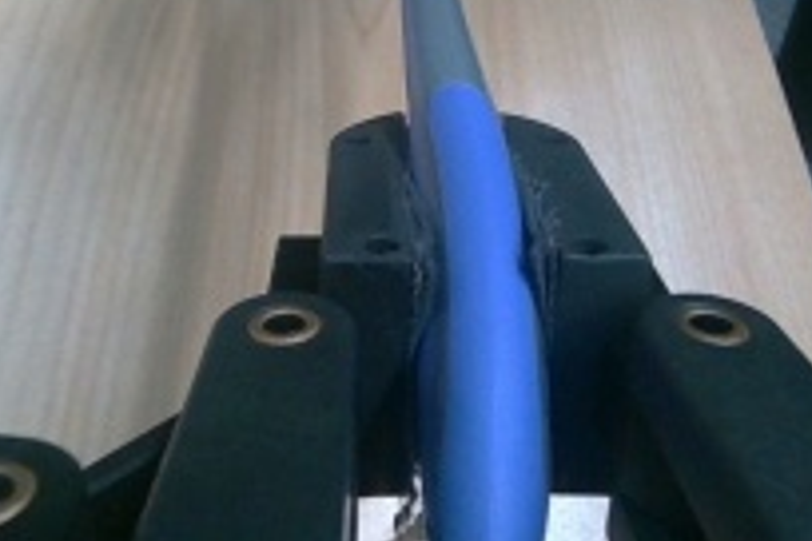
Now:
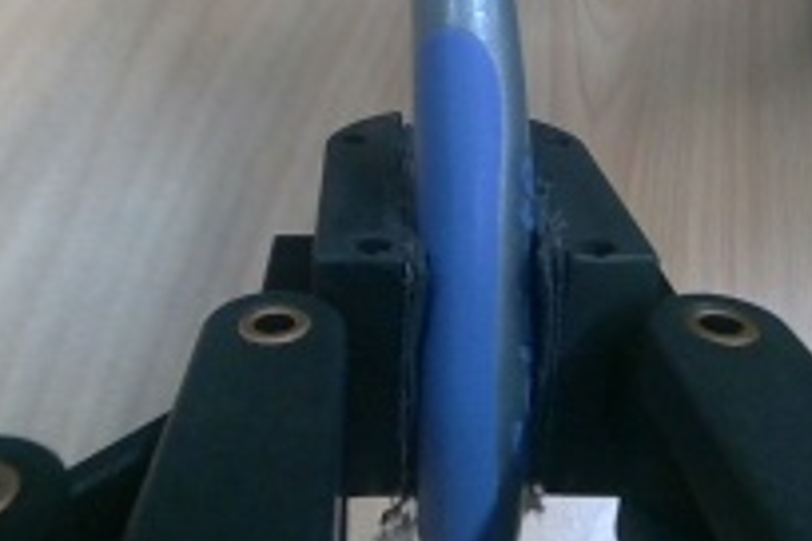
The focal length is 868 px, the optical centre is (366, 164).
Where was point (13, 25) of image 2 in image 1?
out of view
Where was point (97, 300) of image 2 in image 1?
out of view
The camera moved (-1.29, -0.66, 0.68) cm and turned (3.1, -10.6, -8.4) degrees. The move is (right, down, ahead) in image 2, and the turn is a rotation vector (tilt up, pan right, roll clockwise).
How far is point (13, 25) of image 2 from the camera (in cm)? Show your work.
Match in image 1: out of view, so can't triangulate
Depth by eye ≈ 24.0 cm
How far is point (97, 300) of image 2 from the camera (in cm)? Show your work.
Match in image 1: out of view, so can't triangulate
Depth by eye ≈ 19.2 cm
